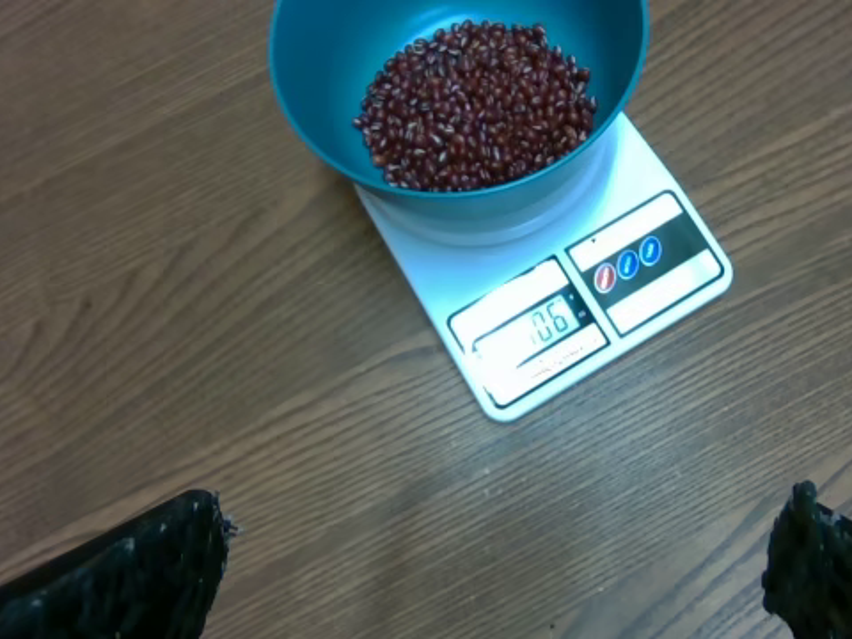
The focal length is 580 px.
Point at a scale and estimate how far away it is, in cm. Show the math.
Position in the image: (549, 291)
Edge pixels: (426, 311), (665, 167)
Size in pixels = sqrt((665 - 426)^2 + (311 - 167)^2) = 279 px
Real size ≈ 15.2 cm
Distance from the camera = focal length * real size / size in pixels = 580 * 15.2 / 279 = 31.6 cm
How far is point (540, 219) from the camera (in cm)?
30.0
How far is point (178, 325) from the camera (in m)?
0.336
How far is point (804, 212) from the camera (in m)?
0.328
